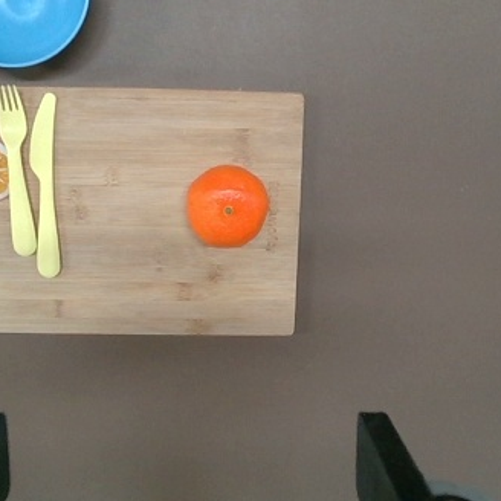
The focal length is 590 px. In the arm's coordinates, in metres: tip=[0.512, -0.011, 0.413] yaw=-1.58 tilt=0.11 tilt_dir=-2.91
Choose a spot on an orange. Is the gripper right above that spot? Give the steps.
Orange: pixel (229, 205)
Going straight down, the gripper lands at: (199, 196)
Gap right in the picture: about 0.026 m
Gap up in the picture: about -0.007 m
Picture right, in the arm's axes = (cos(yaw), sin(yaw)) = (cos(-1.58), sin(-1.58)) = (-0.009, -1.000)
Picture up, in the arm's axes = (-sin(yaw), cos(yaw)) = (1.000, -0.009)
Move = gap right * picture right + gap up * picture up = 0.026 * (-0.009, -1.000) + (-0.007) * (1.000, -0.009) = (-0.007, -0.026) m
New position = tip + move = (0.512, -0.011) + (-0.007, -0.026) = (0.505, -0.037) m
Length of the move = sqrt((-0.007)^2 + (-0.026)^2) = 0.027 m
Lined up (within 0.02 m)? 0.027 >= 0.02, so no
